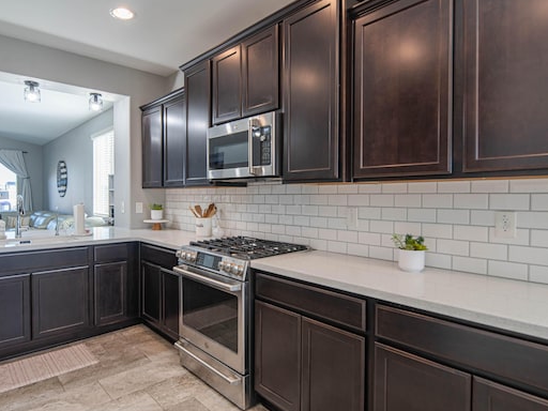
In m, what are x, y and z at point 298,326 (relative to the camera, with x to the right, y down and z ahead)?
(0.12, 0.64, 1.77)

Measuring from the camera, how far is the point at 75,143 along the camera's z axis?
665cm

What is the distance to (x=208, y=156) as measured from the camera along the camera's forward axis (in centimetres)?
265

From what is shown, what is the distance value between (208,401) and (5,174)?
8.93 meters

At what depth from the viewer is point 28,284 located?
2589 millimetres

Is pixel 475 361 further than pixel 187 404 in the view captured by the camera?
No

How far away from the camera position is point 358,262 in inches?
78.3

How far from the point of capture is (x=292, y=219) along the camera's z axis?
2588 millimetres

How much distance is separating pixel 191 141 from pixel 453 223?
216 cm

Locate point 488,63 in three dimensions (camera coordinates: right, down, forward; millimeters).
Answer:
(861, -572, 1394)

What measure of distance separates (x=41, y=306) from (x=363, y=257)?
8.51 ft

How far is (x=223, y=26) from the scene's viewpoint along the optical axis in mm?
2750

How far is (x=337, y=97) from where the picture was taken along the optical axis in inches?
72.3

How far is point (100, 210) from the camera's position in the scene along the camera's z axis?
229 inches

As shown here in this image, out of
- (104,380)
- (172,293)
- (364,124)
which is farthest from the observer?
(172,293)

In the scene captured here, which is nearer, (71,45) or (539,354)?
(539,354)

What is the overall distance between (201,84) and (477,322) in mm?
2493

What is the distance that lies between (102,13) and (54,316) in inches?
98.2

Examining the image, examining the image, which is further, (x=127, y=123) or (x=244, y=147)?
(x=127, y=123)

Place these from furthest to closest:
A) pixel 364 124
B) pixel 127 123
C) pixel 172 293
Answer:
pixel 127 123 > pixel 172 293 > pixel 364 124

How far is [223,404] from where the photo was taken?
2087 millimetres

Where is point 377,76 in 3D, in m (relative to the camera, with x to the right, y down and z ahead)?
(0.52, -0.66, 1.72)

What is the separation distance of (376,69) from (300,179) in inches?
28.3
